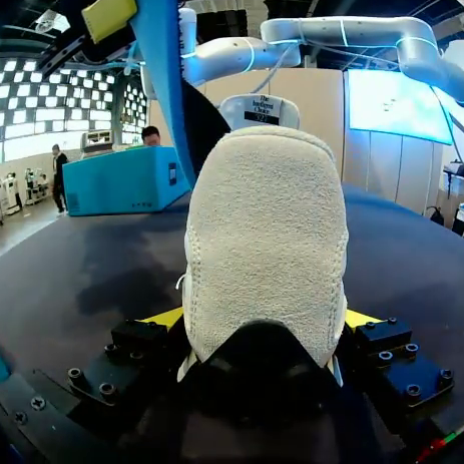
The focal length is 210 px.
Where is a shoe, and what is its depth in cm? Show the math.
Pixel: (266, 238)
Edge pixels: (185, 241), (344, 248)
Span in pixels = √((344 - 185)² + (248 - 241)²) = 159 px
True span ≈ 6.3 cm
Depth = focal length × true span / span in pixels = 210 × 6.3 / 159 = 8.3 cm
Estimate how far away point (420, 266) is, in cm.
21.6
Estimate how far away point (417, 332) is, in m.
0.120
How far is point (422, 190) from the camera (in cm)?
214.3
